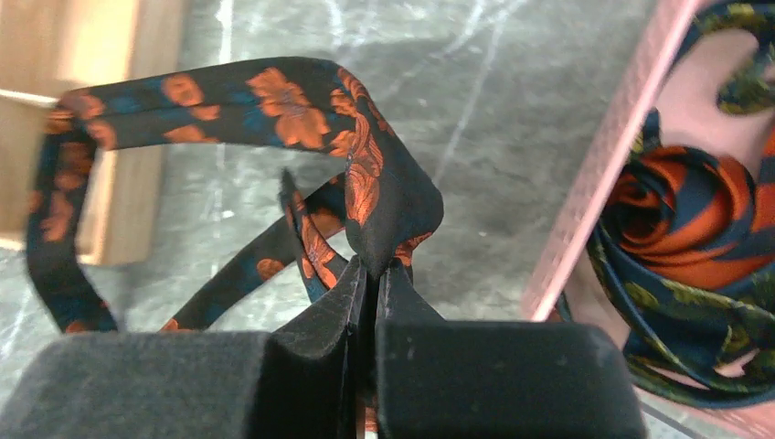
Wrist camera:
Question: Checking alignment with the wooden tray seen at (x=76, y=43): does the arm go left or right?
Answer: left

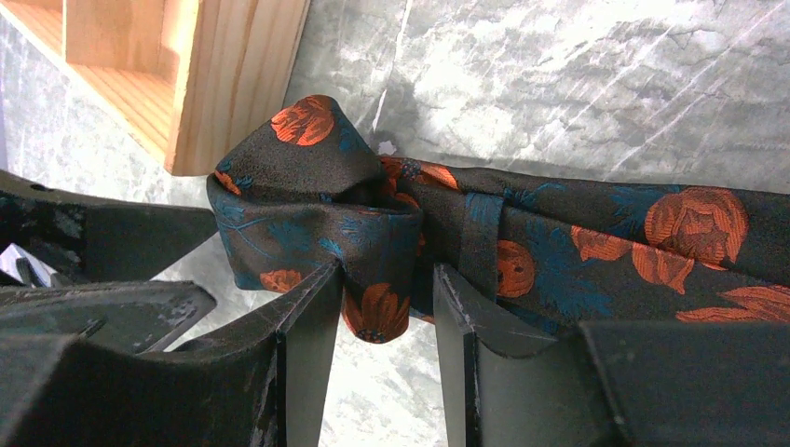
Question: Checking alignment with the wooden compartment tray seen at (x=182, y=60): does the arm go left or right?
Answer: left

